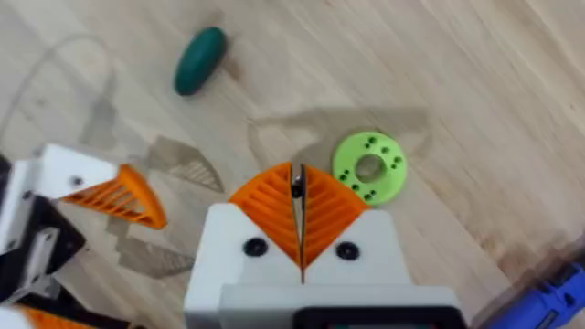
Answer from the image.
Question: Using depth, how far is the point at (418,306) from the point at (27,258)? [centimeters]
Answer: Around 31.4 cm.

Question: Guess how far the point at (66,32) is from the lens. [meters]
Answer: 0.411 m or so.

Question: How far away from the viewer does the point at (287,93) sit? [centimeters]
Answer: 41.6 cm from the camera.

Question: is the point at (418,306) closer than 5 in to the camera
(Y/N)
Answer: Y

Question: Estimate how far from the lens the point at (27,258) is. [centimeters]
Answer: The point at (27,258) sits about 27.6 cm away.

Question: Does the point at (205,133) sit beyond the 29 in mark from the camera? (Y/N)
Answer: N

